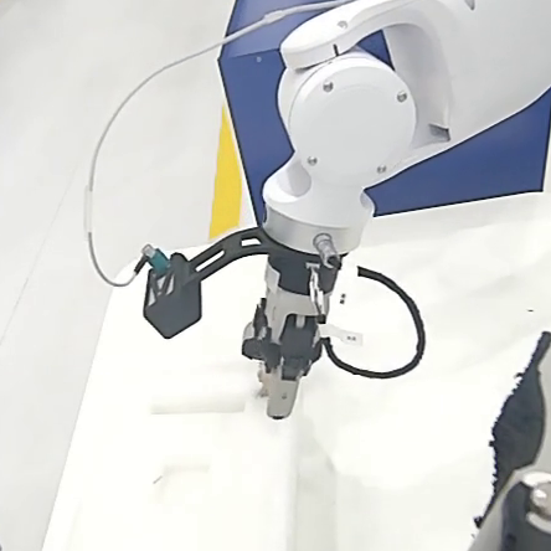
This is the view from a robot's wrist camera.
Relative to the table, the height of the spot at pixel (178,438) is 29 mm.
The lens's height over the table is 466 mm.
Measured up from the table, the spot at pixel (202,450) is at 30 mm.
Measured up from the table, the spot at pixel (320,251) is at 215 mm.
